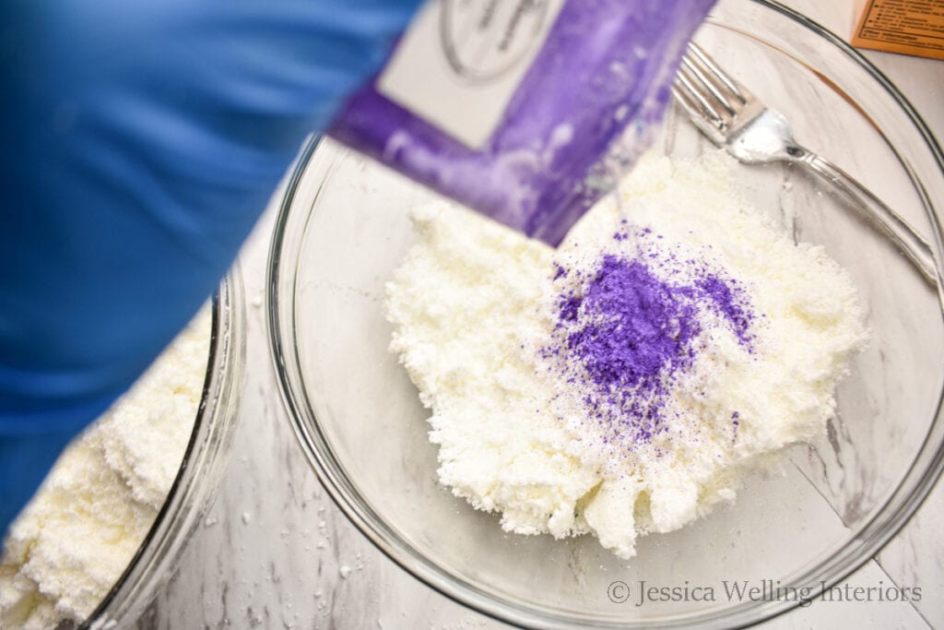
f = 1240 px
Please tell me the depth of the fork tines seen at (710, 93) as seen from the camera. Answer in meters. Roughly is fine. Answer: about 0.54 m
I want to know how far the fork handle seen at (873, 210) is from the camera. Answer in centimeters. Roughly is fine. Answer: about 54 cm
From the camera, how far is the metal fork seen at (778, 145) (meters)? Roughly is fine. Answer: about 0.54 m
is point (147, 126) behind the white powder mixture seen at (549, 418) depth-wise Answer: no
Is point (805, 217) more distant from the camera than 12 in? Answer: yes
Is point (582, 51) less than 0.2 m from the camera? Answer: no
